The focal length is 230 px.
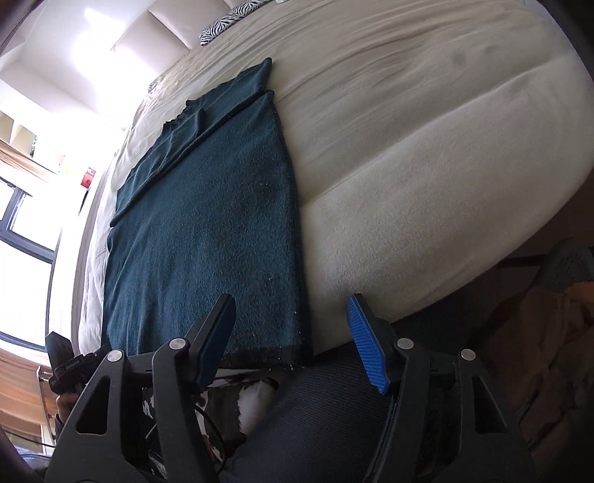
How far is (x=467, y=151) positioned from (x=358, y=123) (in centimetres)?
10.7

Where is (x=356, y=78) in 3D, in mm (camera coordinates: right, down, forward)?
(77, -193, 218)

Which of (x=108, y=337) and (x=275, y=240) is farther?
(x=108, y=337)

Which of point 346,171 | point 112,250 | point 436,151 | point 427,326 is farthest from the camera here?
point 112,250

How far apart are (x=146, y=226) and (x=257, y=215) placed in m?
0.256

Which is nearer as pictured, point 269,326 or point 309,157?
point 269,326

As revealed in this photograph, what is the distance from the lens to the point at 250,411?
0.660 ft

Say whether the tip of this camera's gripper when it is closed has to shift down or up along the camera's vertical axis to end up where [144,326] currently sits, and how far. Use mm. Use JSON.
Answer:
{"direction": "down", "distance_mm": 77}

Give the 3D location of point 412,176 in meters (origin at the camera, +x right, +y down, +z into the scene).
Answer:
(0.082, -0.043, 0.138)

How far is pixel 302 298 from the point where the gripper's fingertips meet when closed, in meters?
0.020

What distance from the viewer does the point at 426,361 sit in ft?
0.200

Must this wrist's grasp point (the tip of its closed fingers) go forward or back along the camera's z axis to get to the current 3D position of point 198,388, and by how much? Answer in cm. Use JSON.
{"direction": "back", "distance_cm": 6.9}

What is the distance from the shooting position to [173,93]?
672 mm

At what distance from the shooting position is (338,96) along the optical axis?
0.220 metres

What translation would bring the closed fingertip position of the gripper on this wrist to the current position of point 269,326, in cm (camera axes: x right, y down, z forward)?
(-1.7, 2.3, 2.4)

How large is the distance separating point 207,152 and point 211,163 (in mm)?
36

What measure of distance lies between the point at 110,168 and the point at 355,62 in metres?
1.980

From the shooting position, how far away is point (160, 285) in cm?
26.2

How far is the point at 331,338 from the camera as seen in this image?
0.442 ft

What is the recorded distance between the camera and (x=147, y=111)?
845 millimetres

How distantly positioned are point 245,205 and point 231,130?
0.151 m

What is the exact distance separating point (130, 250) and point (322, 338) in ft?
1.312

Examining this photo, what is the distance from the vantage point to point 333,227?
0.160 m

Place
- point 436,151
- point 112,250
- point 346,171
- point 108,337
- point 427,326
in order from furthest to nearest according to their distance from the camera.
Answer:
point 112,250 → point 108,337 → point 346,171 → point 436,151 → point 427,326

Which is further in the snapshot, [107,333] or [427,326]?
[107,333]

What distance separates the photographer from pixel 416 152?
0.476ft

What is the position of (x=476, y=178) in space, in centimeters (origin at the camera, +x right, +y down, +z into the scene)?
(11.8, -3.9, 10.9)
